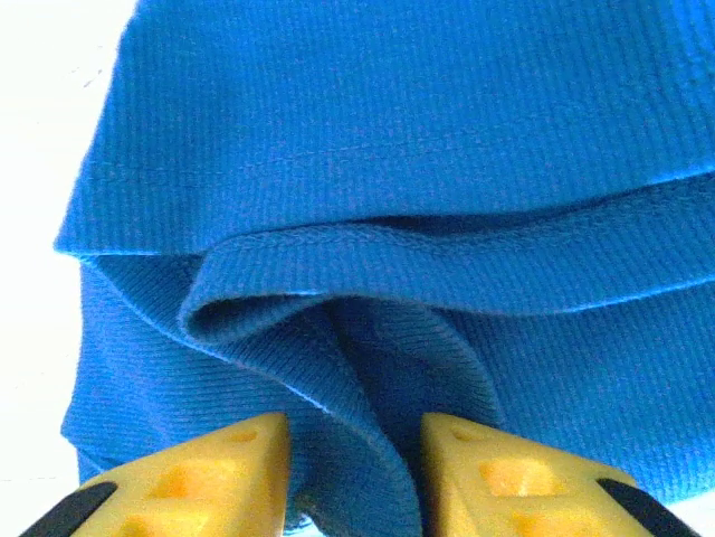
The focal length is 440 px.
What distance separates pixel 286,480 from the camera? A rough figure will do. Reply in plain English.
Somewhere near 3 inches.
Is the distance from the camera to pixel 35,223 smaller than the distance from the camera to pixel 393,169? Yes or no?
no
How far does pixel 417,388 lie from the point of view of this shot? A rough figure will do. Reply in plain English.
3 inches.
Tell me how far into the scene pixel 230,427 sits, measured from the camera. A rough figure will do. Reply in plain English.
Maybe 3 inches.
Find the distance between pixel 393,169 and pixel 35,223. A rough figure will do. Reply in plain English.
Straight line: 5 inches.
